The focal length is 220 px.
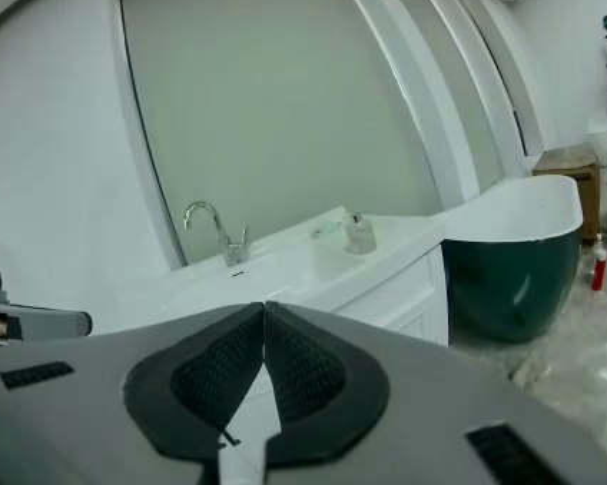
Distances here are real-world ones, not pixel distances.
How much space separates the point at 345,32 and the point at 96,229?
1.774m

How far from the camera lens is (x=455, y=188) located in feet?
4.109

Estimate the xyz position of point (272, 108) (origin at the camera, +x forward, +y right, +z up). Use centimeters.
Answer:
(92.9, -13.6, 66.4)

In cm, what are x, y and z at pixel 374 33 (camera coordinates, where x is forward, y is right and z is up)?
(105.5, 56.4, 138.0)

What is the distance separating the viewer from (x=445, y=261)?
2.460 ft

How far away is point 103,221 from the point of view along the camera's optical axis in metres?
0.651

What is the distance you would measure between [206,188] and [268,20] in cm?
105.4

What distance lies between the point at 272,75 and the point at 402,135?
86.8cm

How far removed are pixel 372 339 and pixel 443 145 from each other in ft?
5.023

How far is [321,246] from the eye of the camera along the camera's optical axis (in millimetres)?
768

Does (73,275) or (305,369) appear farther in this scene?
(73,275)

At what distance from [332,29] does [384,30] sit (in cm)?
38.1

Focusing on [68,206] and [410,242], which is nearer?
[410,242]

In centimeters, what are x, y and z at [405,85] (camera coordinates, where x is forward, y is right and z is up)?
(115.2, 72.2, 98.4)

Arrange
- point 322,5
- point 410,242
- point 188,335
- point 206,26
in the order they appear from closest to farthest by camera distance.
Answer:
point 188,335, point 410,242, point 206,26, point 322,5

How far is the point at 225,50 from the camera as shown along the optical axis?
79.1 cm

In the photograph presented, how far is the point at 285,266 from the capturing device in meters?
0.803

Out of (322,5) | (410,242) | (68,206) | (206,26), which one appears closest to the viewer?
(410,242)

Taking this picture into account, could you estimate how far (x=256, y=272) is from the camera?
0.770 metres

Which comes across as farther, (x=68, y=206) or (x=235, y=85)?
(x=235, y=85)

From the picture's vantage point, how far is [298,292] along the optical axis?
76.2cm

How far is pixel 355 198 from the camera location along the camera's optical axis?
1.152m

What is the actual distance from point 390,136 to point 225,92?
3.199ft
